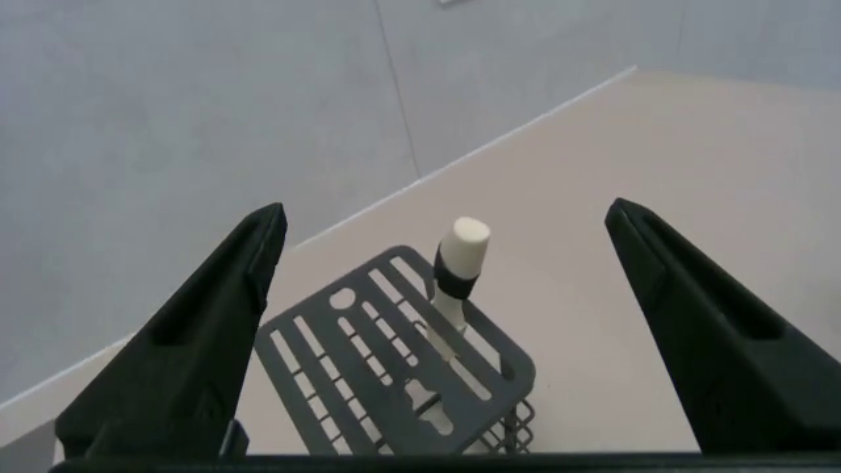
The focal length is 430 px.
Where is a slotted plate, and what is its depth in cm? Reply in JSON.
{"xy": [358, 369], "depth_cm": 24.3}
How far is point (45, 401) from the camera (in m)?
0.572
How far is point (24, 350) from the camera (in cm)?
54.8
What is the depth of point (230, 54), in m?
0.548
